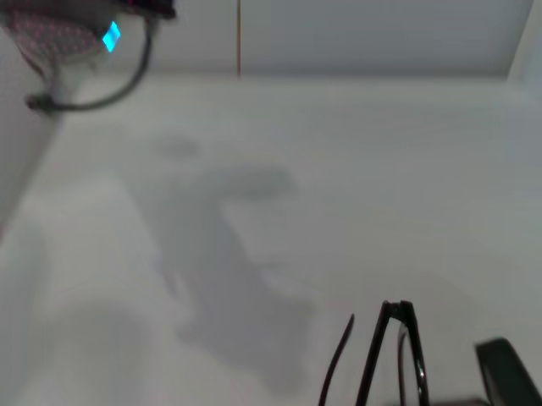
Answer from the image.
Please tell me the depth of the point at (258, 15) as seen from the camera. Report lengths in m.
0.691 meters.
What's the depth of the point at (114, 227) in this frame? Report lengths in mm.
467 millimeters.
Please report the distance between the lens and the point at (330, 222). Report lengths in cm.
48.9 centimeters.
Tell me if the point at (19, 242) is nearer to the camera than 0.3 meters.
No.
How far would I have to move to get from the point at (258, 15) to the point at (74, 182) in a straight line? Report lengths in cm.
33.9 centimeters.
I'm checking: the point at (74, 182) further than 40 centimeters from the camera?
Yes.
